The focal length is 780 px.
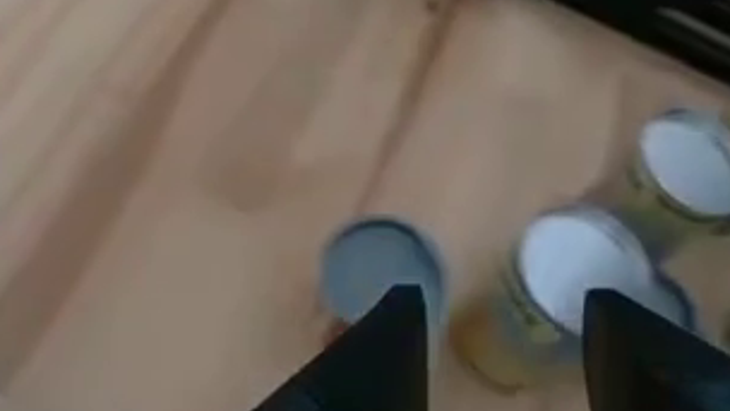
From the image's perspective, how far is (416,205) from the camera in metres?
0.47

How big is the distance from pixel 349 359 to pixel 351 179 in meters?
0.39

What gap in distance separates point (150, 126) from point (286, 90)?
84mm

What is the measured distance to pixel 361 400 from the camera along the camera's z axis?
0.235ft

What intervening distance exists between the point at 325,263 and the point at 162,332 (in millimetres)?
92

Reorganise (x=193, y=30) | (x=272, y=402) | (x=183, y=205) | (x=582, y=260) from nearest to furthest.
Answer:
(x=272, y=402) < (x=582, y=260) < (x=183, y=205) < (x=193, y=30)

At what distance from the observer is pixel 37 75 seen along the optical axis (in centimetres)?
45.2

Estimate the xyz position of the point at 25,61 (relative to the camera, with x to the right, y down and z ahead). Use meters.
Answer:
(-0.189, -0.081, 0.455)

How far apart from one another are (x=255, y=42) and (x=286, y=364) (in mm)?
208

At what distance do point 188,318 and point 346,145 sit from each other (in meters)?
0.14

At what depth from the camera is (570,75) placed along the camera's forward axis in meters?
0.55

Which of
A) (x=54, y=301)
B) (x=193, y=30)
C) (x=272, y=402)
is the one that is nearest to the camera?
(x=272, y=402)

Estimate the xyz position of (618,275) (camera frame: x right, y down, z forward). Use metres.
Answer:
(0.121, 0.033, 0.361)

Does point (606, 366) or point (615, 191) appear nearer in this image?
point (606, 366)

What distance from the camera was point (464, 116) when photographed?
50.7 cm

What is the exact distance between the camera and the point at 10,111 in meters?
0.44

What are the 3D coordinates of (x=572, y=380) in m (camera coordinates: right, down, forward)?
(0.119, 0.100, 0.434)

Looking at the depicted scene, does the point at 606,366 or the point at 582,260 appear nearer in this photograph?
the point at 606,366

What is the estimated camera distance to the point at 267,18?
0.51 metres

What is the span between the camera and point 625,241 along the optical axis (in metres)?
0.37

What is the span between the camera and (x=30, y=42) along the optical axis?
1.516 ft

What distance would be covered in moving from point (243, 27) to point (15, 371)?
0.794ft
